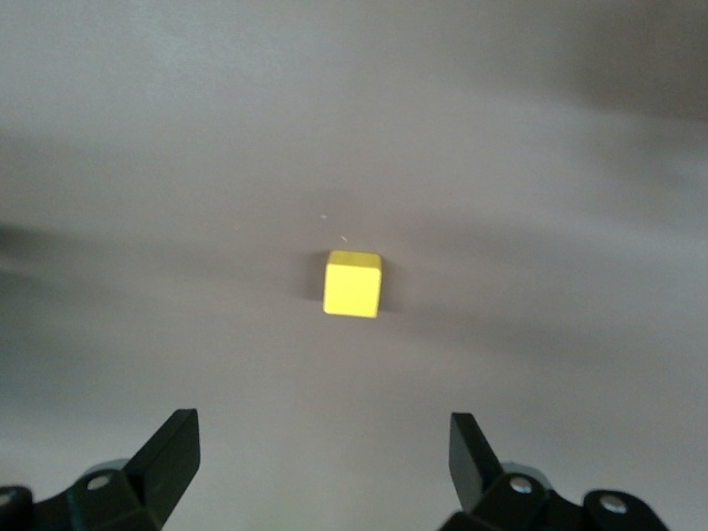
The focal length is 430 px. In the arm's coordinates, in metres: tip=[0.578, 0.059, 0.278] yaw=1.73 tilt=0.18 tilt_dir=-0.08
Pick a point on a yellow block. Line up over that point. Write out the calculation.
Yellow block: at (352, 277)
Spot straight below the gripper: (354, 246)
Offset right in the picture ≈ -0.001 m
Offset up in the picture ≈ -0.018 m
Picture right, in the arm's axes = (cos(yaw), sin(yaw)) = (cos(1.73), sin(1.73)) = (-0.159, 0.987)
Picture up, in the arm's axes = (-sin(yaw), cos(yaw)) = (-0.987, -0.159)
Move = offset right · picture right + offset up · picture up = -0.001 · (-0.159, 0.987) + (-0.018) · (-0.987, -0.159) = (0.018, 0.002) m
Target = tip + move = (0.578, 0.059) + (0.018, 0.002) = (0.596, 0.061) m
Distance to move = √(0.018² + 0.002²) = 0.018 m
Lined up to begin with (within 0.02 m)? 0.018 < 0.02, so yes
